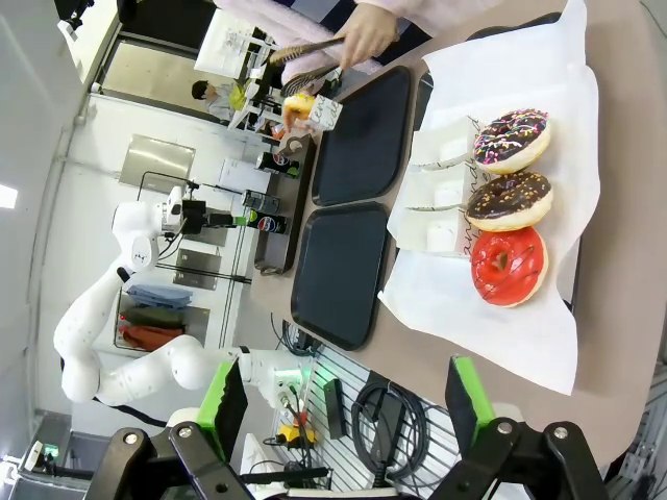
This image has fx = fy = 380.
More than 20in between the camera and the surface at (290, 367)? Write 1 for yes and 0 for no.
1
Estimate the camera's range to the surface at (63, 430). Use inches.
116.2in
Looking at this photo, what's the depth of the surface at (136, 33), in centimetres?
321.1cm
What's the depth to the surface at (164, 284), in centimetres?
342.1cm
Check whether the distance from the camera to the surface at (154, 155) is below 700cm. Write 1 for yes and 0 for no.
1
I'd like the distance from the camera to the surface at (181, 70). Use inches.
136.9in
